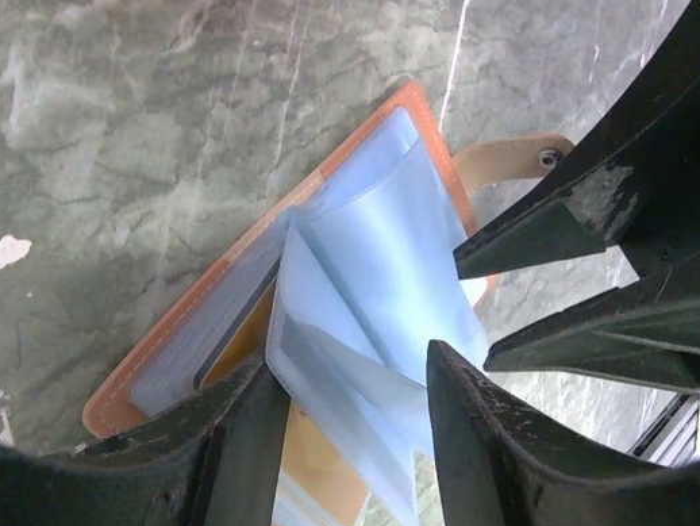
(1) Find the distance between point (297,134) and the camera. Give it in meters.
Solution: It's roughly 0.174 meters from the lens.
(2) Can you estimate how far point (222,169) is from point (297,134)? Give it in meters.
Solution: approx 0.030 meters
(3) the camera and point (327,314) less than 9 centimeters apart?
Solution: No
